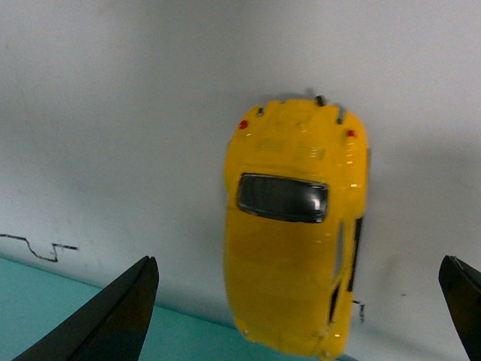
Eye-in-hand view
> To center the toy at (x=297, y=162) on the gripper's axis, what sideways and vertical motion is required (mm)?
1 millimetre to the right and 27 millimetres up.
